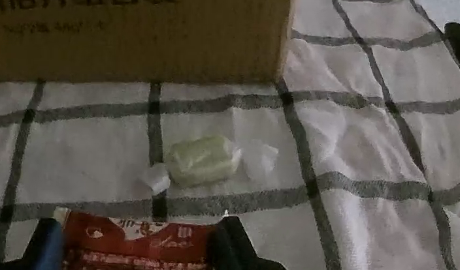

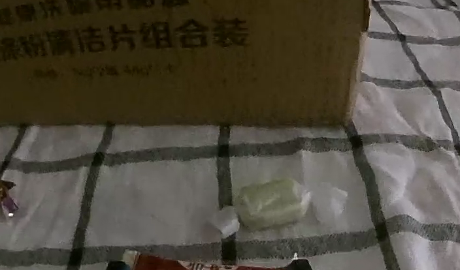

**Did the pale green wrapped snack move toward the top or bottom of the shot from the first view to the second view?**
bottom

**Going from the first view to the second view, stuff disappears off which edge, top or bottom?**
bottom

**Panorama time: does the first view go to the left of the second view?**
no

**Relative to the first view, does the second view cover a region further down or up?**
up

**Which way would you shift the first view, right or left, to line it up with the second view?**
right

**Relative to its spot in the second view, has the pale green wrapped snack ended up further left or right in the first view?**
left

